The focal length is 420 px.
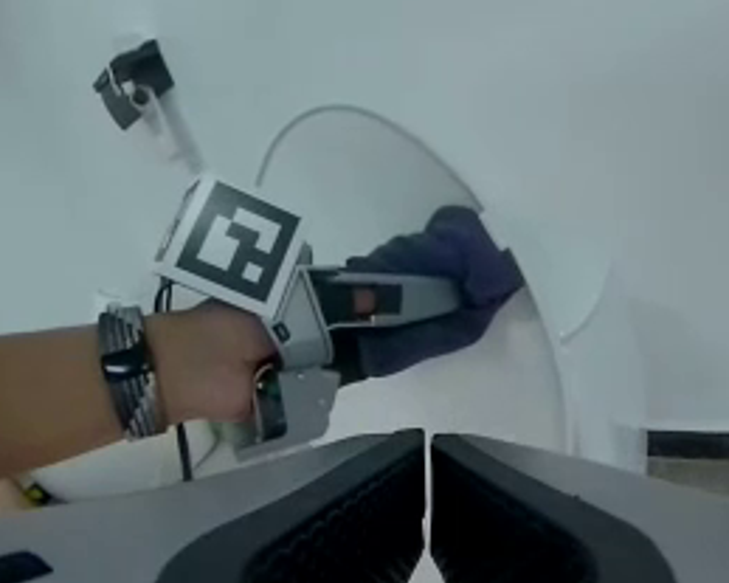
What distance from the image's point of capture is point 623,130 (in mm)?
423

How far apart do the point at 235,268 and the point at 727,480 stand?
0.88m

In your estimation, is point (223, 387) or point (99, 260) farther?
point (99, 260)

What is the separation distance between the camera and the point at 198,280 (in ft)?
0.71

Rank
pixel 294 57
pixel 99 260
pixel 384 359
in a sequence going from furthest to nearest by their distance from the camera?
pixel 99 260 → pixel 294 57 → pixel 384 359

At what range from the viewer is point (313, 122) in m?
0.35

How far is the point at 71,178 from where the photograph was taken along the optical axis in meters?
1.52

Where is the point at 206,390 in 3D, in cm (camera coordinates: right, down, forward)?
(-8.8, 5.6, 23.7)

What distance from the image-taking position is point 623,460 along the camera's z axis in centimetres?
34.6

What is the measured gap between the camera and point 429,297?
0.929 ft

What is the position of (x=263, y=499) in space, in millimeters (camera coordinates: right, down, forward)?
(-20, 40, 79)

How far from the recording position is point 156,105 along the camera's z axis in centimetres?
83.9

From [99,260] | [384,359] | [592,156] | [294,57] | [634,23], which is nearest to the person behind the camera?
[384,359]

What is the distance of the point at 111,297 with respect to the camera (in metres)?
1.21

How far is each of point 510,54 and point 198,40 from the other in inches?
24.07

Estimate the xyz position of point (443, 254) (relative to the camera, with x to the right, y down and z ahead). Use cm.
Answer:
(5.5, -2.5, 29.1)

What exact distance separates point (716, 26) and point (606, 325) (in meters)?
0.34

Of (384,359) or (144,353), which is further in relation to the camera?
(384,359)

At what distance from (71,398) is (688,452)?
907 mm

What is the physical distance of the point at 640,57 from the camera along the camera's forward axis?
1.186 feet

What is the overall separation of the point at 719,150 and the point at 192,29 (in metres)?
0.90

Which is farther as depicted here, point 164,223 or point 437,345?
point 164,223

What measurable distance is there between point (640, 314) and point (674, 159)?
251mm
